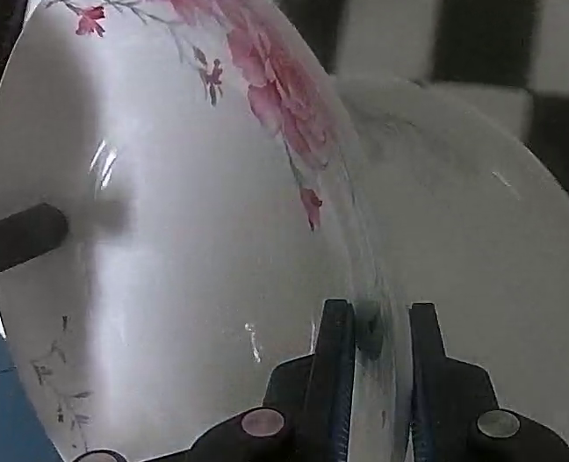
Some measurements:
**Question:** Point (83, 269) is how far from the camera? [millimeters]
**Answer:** 212

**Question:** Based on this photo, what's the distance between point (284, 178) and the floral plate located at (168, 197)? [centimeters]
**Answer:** 5.1

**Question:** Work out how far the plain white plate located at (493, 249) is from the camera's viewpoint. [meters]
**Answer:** 0.186

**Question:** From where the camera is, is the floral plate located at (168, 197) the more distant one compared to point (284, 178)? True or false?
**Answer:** true

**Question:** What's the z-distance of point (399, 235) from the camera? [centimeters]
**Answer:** 20.2

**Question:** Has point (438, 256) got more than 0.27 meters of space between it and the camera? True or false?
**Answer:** false

